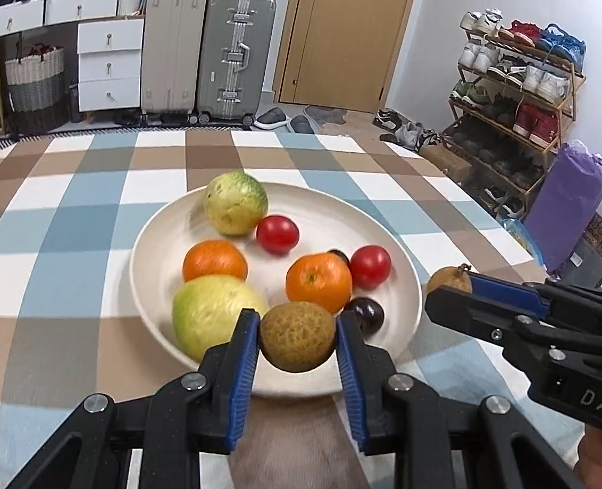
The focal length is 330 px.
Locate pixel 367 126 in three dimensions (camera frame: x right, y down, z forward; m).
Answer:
(0.459, -0.803, 2.112)

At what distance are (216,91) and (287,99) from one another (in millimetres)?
787

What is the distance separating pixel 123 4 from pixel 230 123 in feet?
2.897

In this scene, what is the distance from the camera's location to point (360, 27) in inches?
76.05

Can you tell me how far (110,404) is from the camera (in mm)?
67

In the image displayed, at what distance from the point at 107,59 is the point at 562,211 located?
2.180 metres

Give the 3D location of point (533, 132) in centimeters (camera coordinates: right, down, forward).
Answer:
(103.9, -49.0, 112.7)

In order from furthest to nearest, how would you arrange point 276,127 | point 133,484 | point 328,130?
1. point 328,130
2. point 276,127
3. point 133,484

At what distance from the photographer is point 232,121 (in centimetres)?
163.3

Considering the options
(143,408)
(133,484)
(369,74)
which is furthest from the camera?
(369,74)

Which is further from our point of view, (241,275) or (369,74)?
(369,74)

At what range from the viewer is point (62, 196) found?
25.6cm

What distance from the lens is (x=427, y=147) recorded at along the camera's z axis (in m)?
1.517

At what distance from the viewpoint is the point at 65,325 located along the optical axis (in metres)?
0.162

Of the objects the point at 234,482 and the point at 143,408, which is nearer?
the point at 143,408

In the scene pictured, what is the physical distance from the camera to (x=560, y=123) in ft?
3.387

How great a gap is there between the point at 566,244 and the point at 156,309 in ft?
4.950

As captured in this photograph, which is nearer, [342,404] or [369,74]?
[342,404]

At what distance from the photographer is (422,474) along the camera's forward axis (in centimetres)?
4.9

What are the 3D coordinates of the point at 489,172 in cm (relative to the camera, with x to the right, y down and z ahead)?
(94.2, -35.1, 141.1)

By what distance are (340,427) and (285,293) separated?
0.098 m

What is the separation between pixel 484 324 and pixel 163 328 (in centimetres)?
16.4

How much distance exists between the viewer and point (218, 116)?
1.596 metres
